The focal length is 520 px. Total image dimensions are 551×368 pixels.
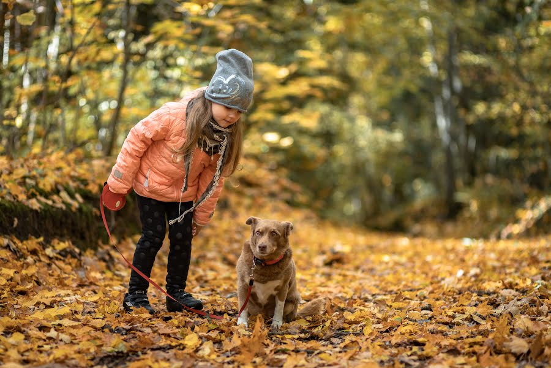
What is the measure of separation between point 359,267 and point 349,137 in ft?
38.9

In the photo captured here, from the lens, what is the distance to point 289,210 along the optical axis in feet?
45.5

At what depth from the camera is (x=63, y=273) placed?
5.23m

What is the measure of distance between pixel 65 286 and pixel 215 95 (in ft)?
7.76

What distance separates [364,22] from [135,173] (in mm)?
11865

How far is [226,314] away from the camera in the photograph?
15.5ft

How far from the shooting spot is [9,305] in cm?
397

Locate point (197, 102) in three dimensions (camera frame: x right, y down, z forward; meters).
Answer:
(-0.63, -0.66, 4.20)

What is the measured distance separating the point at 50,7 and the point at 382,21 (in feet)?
34.0

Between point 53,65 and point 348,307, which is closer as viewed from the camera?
point 348,307

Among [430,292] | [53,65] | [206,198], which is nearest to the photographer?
[206,198]

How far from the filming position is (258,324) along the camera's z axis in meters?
3.73

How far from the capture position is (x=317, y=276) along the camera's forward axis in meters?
7.04

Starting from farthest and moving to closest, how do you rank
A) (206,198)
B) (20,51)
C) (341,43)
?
(341,43)
(20,51)
(206,198)

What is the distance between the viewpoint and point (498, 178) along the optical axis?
17.5 meters

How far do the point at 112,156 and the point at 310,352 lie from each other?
5.54m

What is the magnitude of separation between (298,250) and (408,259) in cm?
192

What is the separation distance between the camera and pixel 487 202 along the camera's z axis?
614 inches

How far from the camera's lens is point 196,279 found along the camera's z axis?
6473mm

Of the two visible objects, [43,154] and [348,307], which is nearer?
[348,307]

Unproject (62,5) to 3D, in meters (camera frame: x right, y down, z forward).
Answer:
(-2.95, -2.46, 7.18)

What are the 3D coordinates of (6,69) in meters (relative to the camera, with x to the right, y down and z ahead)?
(-3.57, -1.52, 6.89)

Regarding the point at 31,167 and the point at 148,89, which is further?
the point at 148,89
